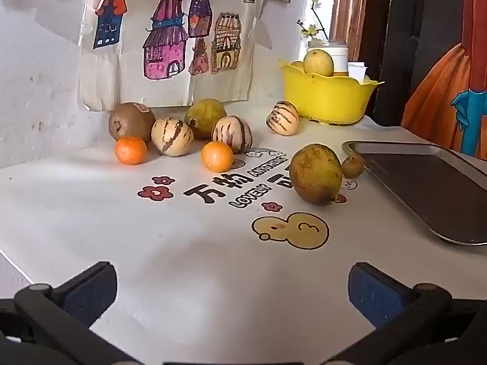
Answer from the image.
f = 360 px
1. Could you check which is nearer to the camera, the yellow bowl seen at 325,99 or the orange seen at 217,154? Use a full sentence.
Weighing the yellow bowl seen at 325,99 against the orange seen at 217,154 for camera distance, the nearer is the orange.
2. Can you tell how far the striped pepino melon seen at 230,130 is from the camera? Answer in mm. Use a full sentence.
The striped pepino melon seen at 230,130 has a depth from the camera of 440 mm.
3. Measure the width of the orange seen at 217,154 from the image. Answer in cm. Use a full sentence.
The true width of the orange seen at 217,154 is 3.4 cm.
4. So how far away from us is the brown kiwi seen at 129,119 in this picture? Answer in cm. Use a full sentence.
From the lens, the brown kiwi seen at 129,119 is about 40.0 cm away.
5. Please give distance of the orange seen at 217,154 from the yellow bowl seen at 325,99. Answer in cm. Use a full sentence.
Going straight from the orange seen at 217,154 to the yellow bowl seen at 325,99 covers 34.4 cm.
